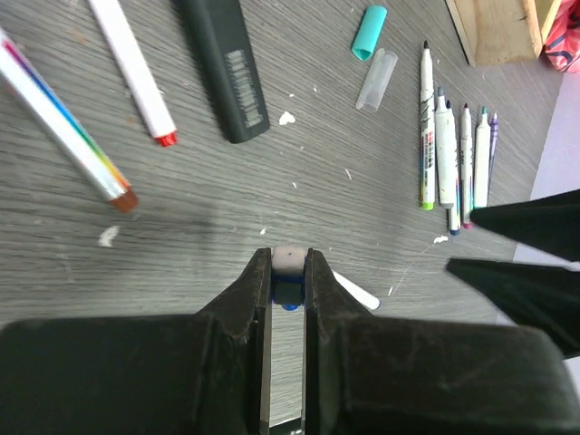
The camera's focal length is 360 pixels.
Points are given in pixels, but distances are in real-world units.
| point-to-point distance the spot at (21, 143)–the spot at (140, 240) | 6 centimeters |
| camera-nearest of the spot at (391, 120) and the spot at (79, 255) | The spot at (79, 255) |
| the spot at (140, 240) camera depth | 15 centimeters |
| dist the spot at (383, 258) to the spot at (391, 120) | 11 centimeters |
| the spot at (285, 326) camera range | 22 centimeters |
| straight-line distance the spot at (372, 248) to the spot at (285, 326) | 9 centimeters |
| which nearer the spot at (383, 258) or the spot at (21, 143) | The spot at (21, 143) |
